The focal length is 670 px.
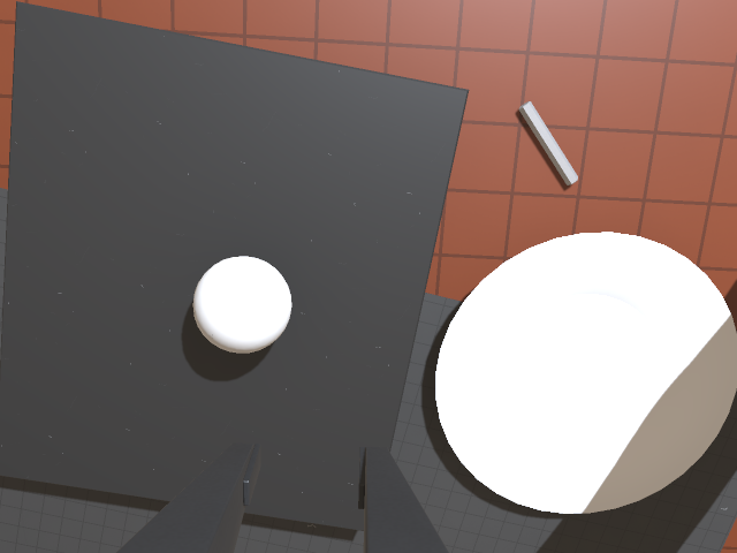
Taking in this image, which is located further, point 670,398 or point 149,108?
point 670,398

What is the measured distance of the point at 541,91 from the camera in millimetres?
299

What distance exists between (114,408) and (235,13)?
0.609 feet

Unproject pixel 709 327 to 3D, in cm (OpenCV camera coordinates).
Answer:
(16.2, 2.4, 31.6)

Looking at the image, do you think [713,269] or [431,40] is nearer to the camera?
[431,40]

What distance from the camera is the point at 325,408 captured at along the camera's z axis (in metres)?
0.309

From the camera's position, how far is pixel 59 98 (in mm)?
271

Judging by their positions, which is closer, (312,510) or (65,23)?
(65,23)

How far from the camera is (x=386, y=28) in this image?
291mm

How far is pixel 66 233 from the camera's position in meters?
0.285

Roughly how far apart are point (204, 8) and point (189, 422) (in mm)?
185

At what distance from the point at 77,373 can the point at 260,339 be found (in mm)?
100

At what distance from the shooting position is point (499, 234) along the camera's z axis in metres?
0.316

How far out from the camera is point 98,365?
30.2 cm

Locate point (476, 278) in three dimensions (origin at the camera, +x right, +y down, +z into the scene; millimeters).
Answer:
(52, 1, 321)

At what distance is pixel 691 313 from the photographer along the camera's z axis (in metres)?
0.315

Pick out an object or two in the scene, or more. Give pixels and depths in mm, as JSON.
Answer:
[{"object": "ball", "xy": [242, 304], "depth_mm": 254}, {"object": "box", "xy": [180, 197], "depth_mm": 282}, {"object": "plate", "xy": [587, 372], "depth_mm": 330}]

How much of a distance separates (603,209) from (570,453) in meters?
0.125
